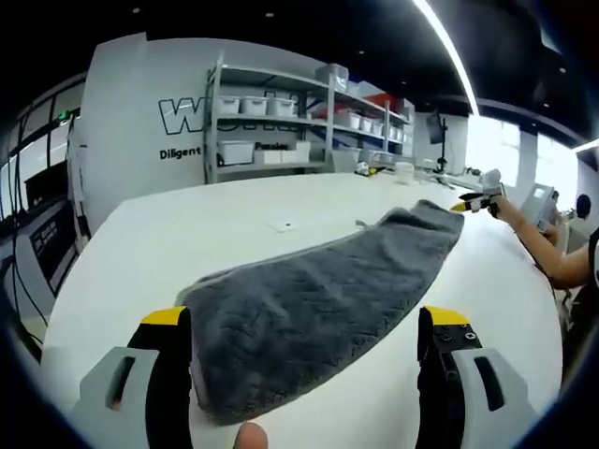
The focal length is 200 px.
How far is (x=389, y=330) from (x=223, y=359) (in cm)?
15.4

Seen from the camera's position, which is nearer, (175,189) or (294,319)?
(294,319)

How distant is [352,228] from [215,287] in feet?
0.98

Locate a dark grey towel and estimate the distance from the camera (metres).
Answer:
(318, 299), 0.193 metres

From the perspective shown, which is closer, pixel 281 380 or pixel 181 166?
pixel 281 380

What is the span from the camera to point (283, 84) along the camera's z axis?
2.22 meters

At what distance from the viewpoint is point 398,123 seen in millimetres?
4258

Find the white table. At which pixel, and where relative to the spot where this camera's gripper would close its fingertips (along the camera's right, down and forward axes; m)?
(187, 243), offset (-0.206, -0.015, 0.190)

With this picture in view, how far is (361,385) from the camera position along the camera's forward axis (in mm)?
112

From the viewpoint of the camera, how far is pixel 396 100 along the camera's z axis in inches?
166.04

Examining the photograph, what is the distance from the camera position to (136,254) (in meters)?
0.26

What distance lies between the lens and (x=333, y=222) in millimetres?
441

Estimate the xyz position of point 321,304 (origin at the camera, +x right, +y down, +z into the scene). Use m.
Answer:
(0.018, 0.081, 0.188)

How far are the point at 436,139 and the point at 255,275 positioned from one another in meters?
2.59

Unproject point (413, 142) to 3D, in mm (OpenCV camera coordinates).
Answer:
(3218, -2389, 4811)

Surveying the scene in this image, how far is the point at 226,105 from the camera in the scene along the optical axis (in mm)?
1747

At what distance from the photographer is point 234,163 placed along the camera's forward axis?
6.981 feet

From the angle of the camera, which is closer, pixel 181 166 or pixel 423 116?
pixel 181 166

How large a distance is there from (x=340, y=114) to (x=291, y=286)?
3312 millimetres
